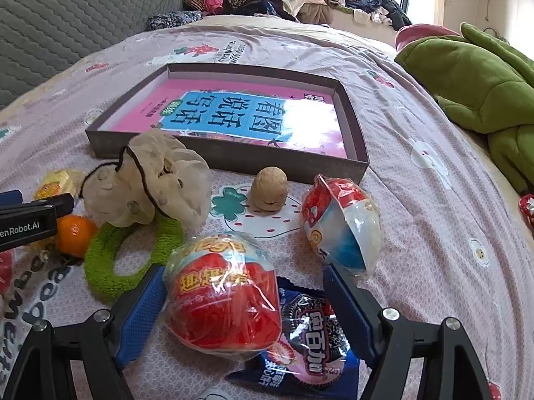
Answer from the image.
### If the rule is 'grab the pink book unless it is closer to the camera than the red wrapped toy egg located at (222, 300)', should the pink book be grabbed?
yes

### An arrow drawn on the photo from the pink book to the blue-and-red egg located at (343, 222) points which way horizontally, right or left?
right

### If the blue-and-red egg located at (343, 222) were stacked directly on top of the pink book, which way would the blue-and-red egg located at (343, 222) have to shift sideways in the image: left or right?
left

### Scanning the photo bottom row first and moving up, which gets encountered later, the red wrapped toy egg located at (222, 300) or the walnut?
the walnut

